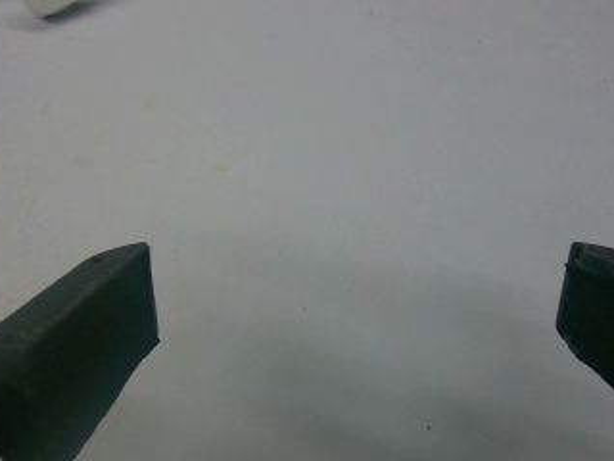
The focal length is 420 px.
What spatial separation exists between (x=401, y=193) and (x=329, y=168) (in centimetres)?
3.2

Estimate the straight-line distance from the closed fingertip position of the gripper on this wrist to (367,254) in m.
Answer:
0.039

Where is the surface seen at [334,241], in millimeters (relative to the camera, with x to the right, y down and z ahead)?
(10, 4, 153)

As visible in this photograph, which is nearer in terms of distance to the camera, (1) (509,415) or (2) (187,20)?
(1) (509,415)

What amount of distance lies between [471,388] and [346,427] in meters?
0.039

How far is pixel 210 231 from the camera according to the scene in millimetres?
156

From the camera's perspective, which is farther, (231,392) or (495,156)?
(495,156)

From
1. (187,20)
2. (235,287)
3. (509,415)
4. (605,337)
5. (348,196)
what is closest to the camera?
(605,337)

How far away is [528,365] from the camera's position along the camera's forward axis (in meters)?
0.126

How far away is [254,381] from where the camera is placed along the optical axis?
0.410ft

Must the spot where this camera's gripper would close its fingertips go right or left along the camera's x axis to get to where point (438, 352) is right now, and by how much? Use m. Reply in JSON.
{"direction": "right", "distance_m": 0.030}

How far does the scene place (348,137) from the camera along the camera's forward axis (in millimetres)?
184

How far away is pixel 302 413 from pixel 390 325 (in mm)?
39

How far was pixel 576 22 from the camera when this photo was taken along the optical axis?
0.777ft

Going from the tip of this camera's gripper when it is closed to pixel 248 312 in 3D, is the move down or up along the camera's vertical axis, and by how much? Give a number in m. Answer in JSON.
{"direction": "down", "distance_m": 0.020}

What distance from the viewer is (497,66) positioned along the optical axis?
0.213 meters

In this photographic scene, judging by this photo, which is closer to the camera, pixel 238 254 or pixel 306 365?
pixel 306 365

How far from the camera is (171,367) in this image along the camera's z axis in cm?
12.8

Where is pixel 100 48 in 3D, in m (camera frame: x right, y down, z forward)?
(-0.112, -0.098, 0.227)

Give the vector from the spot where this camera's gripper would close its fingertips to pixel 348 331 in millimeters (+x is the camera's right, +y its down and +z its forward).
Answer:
(2, 26, 21)

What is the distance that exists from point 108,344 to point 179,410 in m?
0.056

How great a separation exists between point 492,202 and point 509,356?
0.062 m

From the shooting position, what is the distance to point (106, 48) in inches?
8.92

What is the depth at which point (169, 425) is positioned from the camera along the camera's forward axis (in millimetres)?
118

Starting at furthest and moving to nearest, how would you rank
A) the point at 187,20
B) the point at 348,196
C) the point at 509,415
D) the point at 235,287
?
the point at 187,20 → the point at 348,196 → the point at 235,287 → the point at 509,415

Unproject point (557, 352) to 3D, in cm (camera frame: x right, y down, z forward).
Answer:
(7.8, 3.8, 12.8)

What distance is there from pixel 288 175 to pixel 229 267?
0.047 meters
